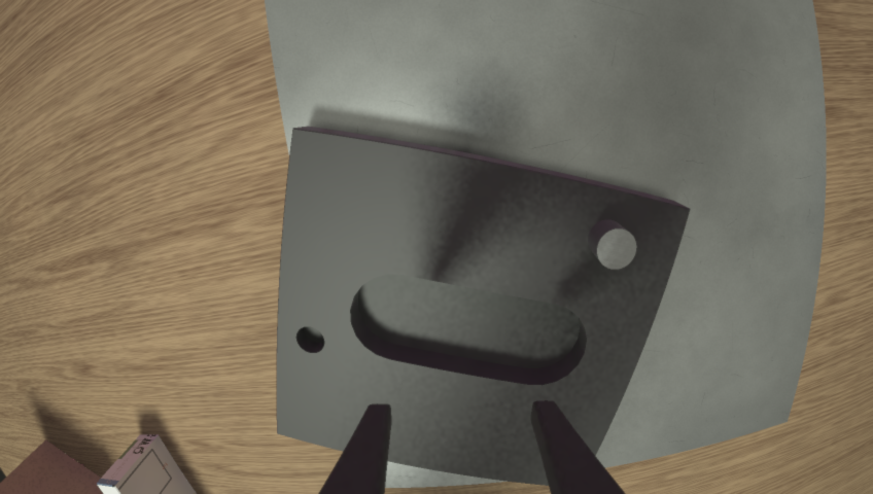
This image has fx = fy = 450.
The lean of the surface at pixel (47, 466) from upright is 0°.
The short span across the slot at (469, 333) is 40 mm.
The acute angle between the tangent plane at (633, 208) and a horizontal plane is 0°.
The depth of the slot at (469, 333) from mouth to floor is 14 mm.
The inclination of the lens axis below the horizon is 73°.
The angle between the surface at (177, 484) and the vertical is 0°.
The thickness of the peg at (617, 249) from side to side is 15 mm.
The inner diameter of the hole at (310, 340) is 14 mm.
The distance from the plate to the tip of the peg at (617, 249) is 14 mm.
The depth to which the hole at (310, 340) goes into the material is 10 mm.
